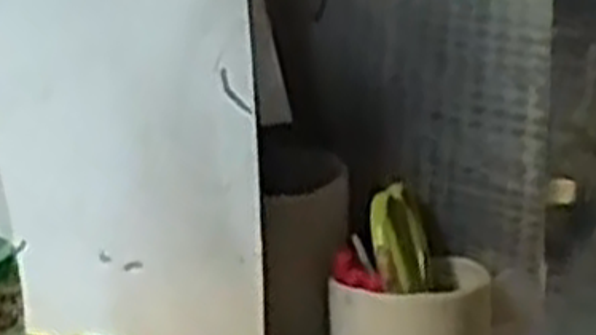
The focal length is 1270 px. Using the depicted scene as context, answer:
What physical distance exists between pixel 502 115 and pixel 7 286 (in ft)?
0.961

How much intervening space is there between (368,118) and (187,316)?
156mm

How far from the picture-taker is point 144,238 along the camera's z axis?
2.133 ft

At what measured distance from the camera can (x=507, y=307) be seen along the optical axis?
65.4 centimetres

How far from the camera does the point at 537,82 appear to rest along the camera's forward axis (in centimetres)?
64.3

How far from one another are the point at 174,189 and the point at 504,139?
17.0cm

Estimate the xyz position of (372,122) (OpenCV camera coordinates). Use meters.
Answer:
(0.041, -0.025, 0.718)

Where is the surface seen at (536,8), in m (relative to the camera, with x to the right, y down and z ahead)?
(0.116, -0.077, 0.632)

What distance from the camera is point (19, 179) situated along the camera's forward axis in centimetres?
66.2

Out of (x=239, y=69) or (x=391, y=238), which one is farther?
(x=391, y=238)

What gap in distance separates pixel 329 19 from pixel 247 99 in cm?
11.6

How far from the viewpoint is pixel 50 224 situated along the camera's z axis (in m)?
0.668

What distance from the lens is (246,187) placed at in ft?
2.004

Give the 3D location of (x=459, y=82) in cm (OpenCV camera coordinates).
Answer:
(8.4, -4.4, 66.4)

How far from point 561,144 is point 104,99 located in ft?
0.735

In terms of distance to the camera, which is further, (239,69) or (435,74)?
(435,74)

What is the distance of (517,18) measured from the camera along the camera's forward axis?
642 mm

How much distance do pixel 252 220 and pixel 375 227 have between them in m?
0.076

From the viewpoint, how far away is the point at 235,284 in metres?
0.637

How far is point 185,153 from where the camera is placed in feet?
2.023
